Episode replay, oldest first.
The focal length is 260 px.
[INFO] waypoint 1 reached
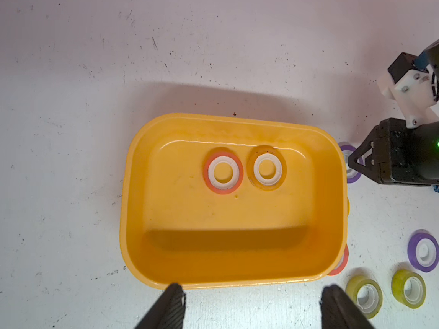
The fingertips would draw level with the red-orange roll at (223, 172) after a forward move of 0.23 m.
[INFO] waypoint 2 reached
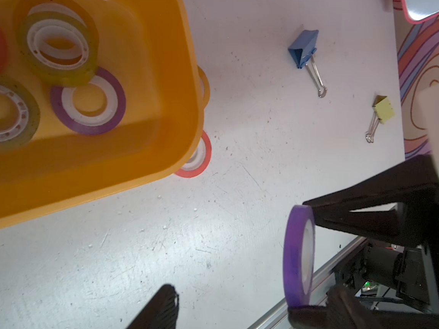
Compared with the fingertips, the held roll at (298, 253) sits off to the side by 0.03 m to the right.
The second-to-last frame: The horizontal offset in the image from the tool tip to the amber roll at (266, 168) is 0.02 m to the right.
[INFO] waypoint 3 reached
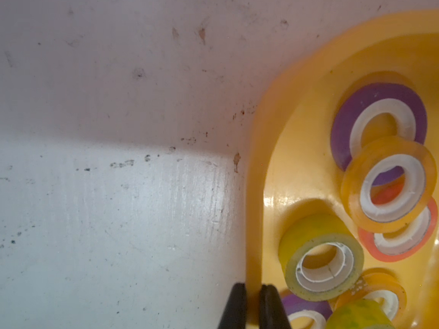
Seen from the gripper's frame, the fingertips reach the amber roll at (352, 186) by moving 0.06 m to the right, 0.01 m up and 0.06 m forward.
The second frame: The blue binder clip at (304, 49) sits 0.34 m from the gripper's fingertips.
